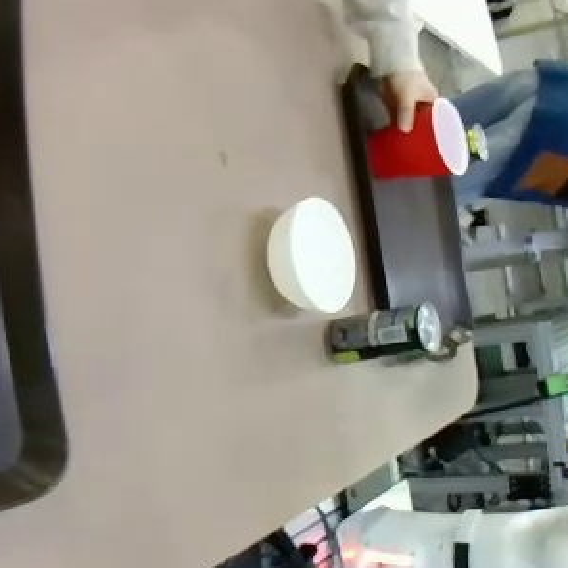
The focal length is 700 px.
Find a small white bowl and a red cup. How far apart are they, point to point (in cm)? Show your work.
Small white bowl: at (311, 261), depth ≈ 65.0 cm
Red cup: at (432, 148), depth ≈ 83.0 cm
Gap in the image plane ≈ 22.4 cm
Depth gap = 83.0 − 65.0 = 18.0 cm
Distance = √(gap in the image plane² + depth gap²) = √(22.4² + 18.0²) = 28.7 cm
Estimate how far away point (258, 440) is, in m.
0.64
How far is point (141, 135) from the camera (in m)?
0.54
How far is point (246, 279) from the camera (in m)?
0.64
